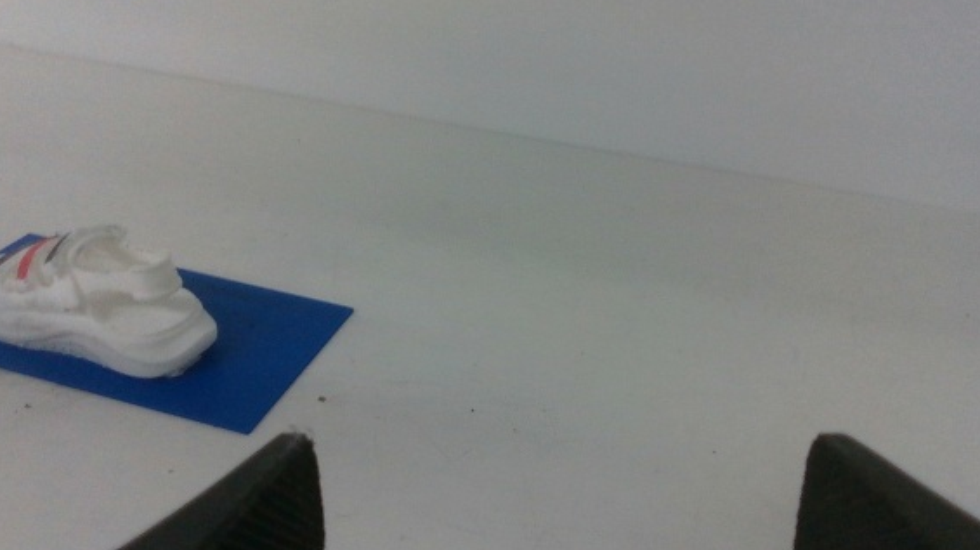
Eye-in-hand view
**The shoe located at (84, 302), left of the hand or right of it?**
Left

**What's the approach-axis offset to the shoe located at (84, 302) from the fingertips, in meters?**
Approximately 0.213 m

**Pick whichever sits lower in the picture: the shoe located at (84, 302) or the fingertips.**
The fingertips

